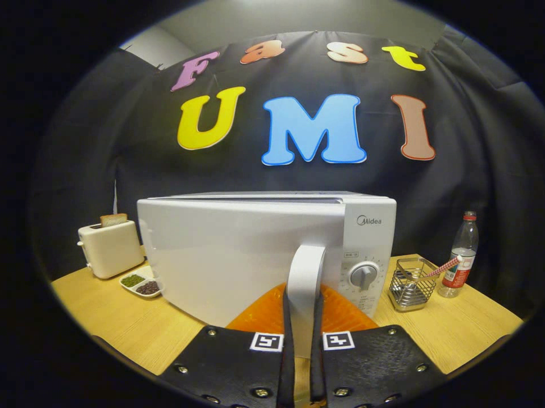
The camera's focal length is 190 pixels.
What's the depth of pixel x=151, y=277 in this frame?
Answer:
Around 39.2cm.
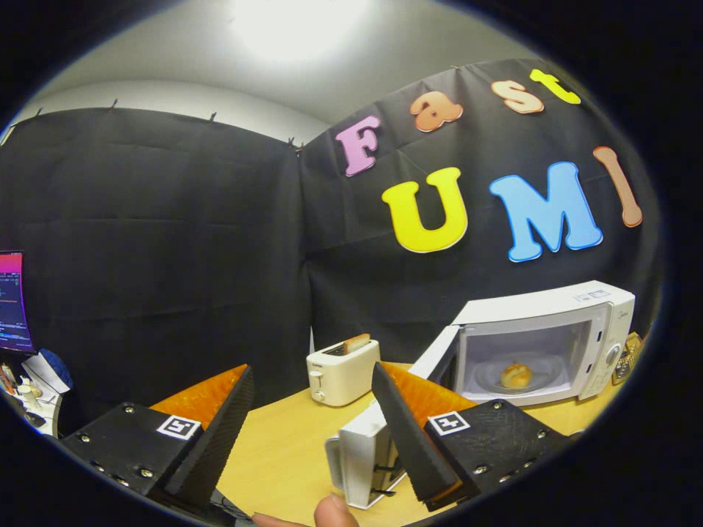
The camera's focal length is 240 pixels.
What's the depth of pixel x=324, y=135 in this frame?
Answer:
Around 115.2cm.
